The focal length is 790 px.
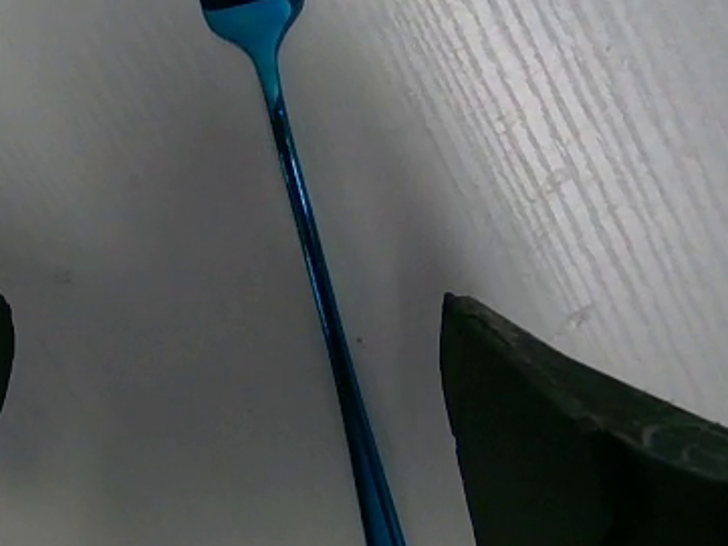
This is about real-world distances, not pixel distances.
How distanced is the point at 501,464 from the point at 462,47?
0.10m

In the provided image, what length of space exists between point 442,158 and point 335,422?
0.234 ft

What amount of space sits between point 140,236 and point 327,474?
0.254 feet

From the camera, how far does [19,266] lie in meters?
0.19

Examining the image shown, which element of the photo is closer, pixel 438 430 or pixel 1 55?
pixel 1 55

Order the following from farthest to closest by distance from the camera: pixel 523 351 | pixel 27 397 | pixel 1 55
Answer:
pixel 27 397 > pixel 1 55 > pixel 523 351

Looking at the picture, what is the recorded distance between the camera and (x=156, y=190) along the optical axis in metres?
0.19

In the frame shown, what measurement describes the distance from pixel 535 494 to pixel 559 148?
4.08 inches

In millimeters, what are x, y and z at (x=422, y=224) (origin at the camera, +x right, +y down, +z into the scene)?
(13, -12, 191)

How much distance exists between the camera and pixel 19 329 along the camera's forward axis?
0.20 m

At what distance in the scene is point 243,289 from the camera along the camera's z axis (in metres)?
0.20

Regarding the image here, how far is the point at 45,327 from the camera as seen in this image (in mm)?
197

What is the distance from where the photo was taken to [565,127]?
18.5cm

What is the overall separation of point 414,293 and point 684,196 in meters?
0.06

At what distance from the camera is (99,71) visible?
0.590 ft

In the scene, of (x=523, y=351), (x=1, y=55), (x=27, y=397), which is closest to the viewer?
(x=523, y=351)

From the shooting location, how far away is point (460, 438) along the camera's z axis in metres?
0.13

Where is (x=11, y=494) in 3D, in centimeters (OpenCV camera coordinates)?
(-9.7, 6.1, 21.0)

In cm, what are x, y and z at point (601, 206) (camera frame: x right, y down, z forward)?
(5.4, -1.6, 19.0)

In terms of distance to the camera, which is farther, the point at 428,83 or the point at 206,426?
the point at 206,426

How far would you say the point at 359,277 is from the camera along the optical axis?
19.4 centimetres

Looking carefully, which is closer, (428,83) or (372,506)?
(428,83)

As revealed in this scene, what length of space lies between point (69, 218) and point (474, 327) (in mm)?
112
